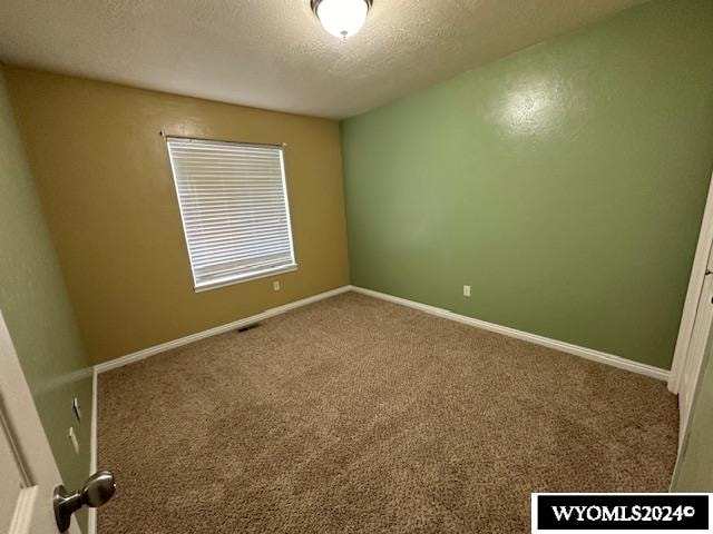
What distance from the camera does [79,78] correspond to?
2.22 metres

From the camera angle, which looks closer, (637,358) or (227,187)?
(637,358)

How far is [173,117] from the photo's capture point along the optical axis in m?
2.67

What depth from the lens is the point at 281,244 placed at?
11.9ft

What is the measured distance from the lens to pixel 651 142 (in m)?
1.86

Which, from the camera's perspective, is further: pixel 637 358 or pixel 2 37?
pixel 637 358

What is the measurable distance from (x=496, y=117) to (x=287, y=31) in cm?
176

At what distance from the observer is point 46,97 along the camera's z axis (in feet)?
6.93

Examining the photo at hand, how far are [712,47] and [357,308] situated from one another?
3.31 meters

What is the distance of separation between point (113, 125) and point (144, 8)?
4.11 feet

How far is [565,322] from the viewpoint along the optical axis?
2414mm

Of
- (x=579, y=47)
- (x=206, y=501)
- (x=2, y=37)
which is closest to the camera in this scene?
(x=206, y=501)

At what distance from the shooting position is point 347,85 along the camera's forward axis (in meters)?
2.65

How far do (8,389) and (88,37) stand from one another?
2.26m

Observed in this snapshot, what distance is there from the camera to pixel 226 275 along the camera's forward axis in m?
3.25

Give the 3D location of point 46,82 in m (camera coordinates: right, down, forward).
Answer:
(-2.21, -1.32, 2.10)

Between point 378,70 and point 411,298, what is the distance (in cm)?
236

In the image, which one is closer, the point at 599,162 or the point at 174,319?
the point at 599,162

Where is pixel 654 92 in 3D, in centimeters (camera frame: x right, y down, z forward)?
(183, -107, 181)

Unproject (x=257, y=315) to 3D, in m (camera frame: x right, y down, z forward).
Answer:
(-1.17, 0.57, 3.48)

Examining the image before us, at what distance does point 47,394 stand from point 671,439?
2899mm

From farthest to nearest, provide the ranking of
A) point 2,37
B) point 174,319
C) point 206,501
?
point 174,319 > point 2,37 > point 206,501

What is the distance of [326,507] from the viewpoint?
1.32 meters
